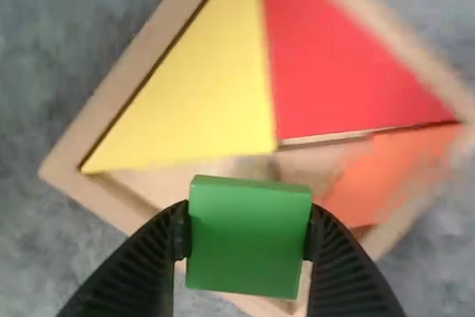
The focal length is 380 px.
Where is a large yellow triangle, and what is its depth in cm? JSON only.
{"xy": [202, 107], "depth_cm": 14.5}
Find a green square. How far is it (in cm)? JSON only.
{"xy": [249, 223], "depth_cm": 11.7}
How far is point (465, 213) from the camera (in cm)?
17.1
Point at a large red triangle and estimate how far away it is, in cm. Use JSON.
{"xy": [337, 82], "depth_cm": 14.6}
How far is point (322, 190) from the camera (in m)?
0.16
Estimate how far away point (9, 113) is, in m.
0.15
